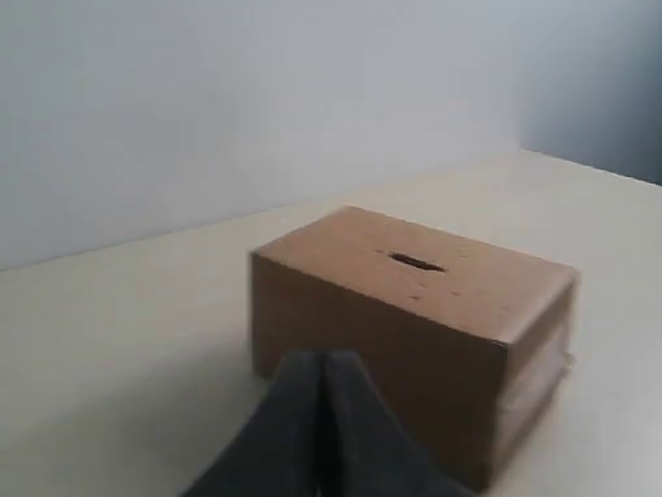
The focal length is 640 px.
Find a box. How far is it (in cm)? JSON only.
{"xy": [457, 322], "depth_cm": 37.0}
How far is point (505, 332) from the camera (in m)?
0.36
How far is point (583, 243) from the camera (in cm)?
73.8
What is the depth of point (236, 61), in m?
0.71
